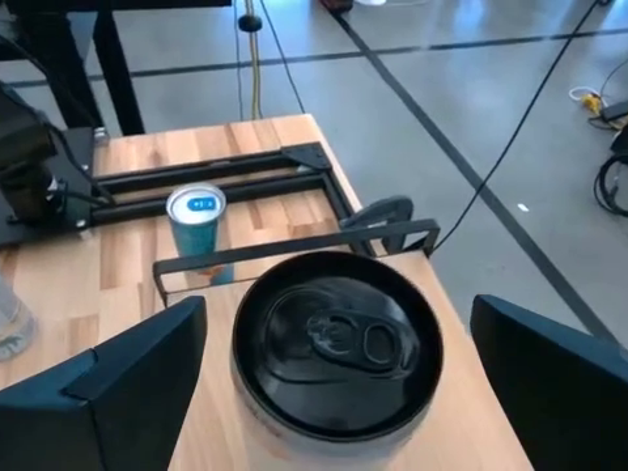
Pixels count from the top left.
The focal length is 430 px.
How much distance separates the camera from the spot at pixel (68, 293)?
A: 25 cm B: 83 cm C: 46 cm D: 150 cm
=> C
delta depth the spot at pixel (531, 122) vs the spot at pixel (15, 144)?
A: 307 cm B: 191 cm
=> B
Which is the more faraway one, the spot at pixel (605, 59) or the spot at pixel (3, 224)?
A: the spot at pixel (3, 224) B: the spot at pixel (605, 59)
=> B
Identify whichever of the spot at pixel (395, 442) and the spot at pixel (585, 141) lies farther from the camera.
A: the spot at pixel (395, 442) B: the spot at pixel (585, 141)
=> B
